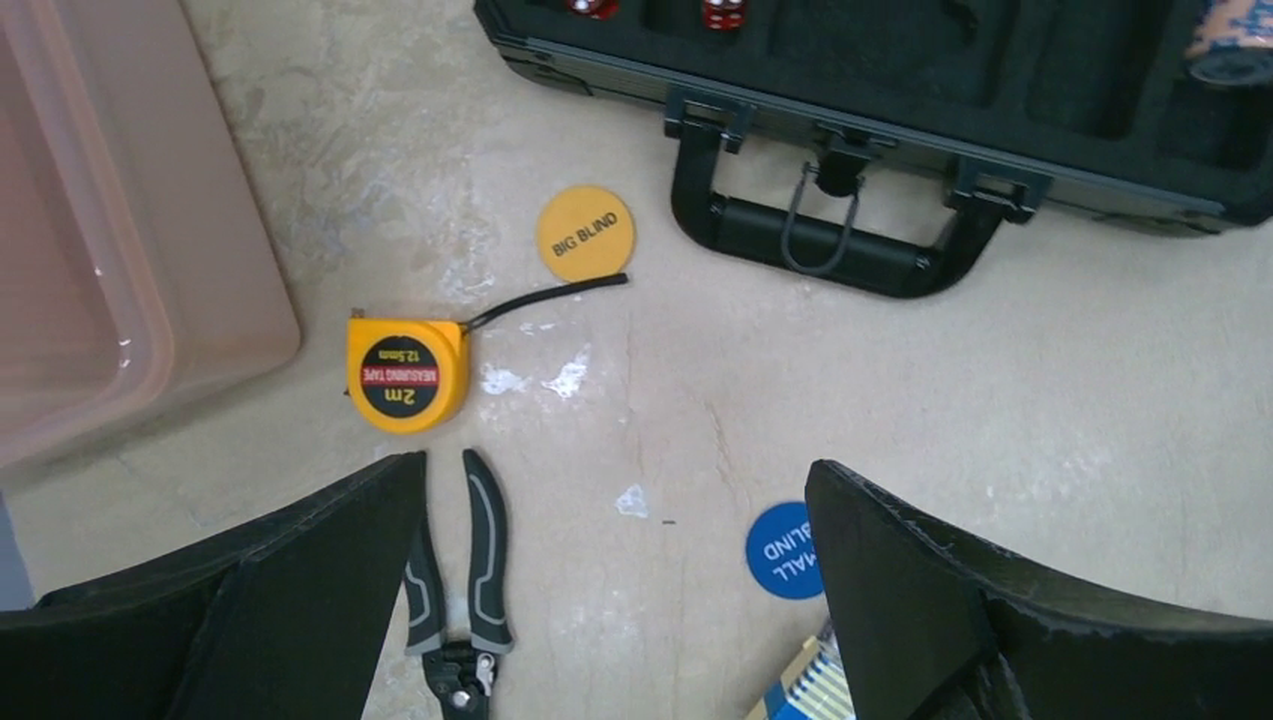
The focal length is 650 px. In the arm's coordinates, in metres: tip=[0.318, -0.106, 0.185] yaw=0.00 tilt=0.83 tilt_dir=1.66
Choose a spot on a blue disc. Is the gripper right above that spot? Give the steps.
Blue disc: at (784, 570)
Spot straight below the gripper: (660, 407)
Offset right in the image ≈ 0.062 m
Offset up in the image ≈ -0.080 m
Image right, in the arm's axes = (cos(yaw), sin(yaw)) = (cos(0.00), sin(0.00)) = (1.000, 0.000)
Image up, in the arm's axes = (-sin(yaw), cos(yaw)) = (0.000, 1.000)
Move = offset right × image right + offset up × image up = 0.062 × (1.000, 0.000) + (-0.080) × (0.000, 1.000) = (0.062, -0.080) m
Target = tip + move = (0.318, -0.106) + (0.062, -0.080) = (0.380, -0.186) m
Length of the move = √(0.062² + (-0.080)²) = 0.101 m
Lined up (within 0.02 m)? 0.101 ≥ 0.02, so no
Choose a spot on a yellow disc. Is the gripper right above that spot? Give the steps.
Yellow disc: at (586, 236)
Spot straight below the gripper: (660, 407)
Offset right in the image ≈ -0.037 m
Offset up in the image ≈ 0.085 m
Image right, in the arm's axes = (cos(yaw), sin(yaw)) = (cos(0.00), sin(0.00)) = (1.000, 0.000)
Image up, in the arm's axes = (-sin(yaw), cos(yaw)) = (0.000, 1.000)
Move = offset right × image right + offset up × image up = -0.037 × (1.000, 0.000) + 0.085 × (0.000, 1.000) = (-0.037, 0.085) m
Target = tip + move = (0.318, -0.106) + (-0.037, 0.085) = (0.281, -0.021) m
Length of the move = √((-0.037)² + 0.085²) = 0.093 m
Lined up (within 0.02 m)? 0.093 ≥ 0.02, so no
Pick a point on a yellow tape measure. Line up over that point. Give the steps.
Yellow tape measure: at (404, 353)
Spot straight below the gripper: (660, 407)
Offset right in the image ≈ -0.122 m
Offset up in the image ≈ 0.026 m
Image right, in the arm's axes = (cos(yaw), sin(yaw)) = (cos(0.00), sin(0.00)) = (1.000, 0.000)
Image up, in the arm's axes = (-sin(yaw), cos(yaw)) = (0.000, 1.000)
Move = offset right × image right + offset up × image up = -0.122 × (1.000, 0.000) + 0.026 × (0.000, 1.000) = (-0.122, 0.026) m
Target = tip + move = (0.318, -0.106) + (-0.122, 0.026) = (0.196, -0.080) m
Length of the move = √((-0.122)² + 0.026²) = 0.125 m
Already lined up (within 0.02 m)? 0.125 ≥ 0.02, so no
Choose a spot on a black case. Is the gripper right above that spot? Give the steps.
Black case: at (1032, 98)
Spot straight below the gripper: (660, 407)
Offset right in the image ≈ 0.156 m
Offset up in the image ≈ 0.134 m
Image right, in the arm's axes = (cos(yaw), sin(yaw)) = (cos(0.00), sin(0.00)) = (1.000, 0.000)
Image up, in the arm's axes = (-sin(yaw), cos(yaw)) = (0.000, 1.000)
Move = offset right × image right + offset up × image up = 0.156 × (1.000, 0.000) + 0.134 × (0.000, 1.000) = (0.156, 0.134) m
Target = tip + move = (0.318, -0.106) + (0.156, 0.134) = (0.474, 0.028) m
Length of the move = √(0.156² + 0.134²) = 0.206 m
Lined up (within 0.02 m)? 0.206 ≥ 0.02, so no
